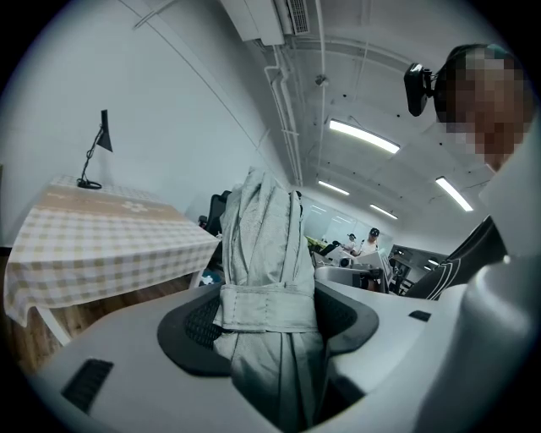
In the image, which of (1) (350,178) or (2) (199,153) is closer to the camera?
(2) (199,153)

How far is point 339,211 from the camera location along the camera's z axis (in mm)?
4999

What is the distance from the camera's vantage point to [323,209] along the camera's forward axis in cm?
519.4

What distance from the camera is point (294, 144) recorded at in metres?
2.698

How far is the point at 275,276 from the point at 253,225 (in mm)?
43

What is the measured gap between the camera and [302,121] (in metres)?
2.285

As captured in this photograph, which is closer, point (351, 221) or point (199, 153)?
point (199, 153)

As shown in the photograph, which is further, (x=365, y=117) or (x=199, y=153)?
(x=365, y=117)

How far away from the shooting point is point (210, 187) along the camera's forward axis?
185.3 centimetres

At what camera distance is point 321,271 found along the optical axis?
15.0 centimetres

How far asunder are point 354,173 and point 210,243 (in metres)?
5.176

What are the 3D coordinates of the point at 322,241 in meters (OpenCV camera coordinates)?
(2.233, 1.042, 5.134)

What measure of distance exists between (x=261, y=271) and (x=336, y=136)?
407.4 centimetres

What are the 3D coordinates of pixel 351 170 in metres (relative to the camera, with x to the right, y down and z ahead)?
(2.958, -1.696, 4.033)

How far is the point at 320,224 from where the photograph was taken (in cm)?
520.3

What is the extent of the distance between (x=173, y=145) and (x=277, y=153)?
2.788 metres

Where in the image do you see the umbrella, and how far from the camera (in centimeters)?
[265, 278], 8.7 centimeters

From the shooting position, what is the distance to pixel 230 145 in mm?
1831
